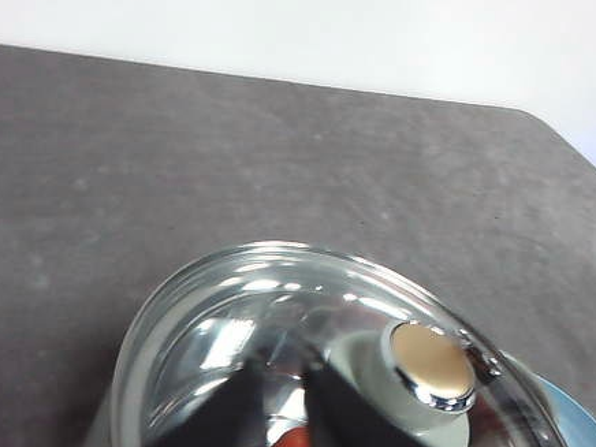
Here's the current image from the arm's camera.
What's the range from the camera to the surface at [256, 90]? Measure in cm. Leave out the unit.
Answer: 81.2
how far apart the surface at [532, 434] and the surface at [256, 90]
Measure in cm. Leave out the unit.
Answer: 58.5
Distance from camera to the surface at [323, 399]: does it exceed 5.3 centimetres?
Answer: Yes
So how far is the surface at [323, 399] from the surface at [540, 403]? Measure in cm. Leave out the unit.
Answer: 28.1
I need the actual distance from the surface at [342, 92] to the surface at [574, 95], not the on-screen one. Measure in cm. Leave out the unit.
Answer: 45.6
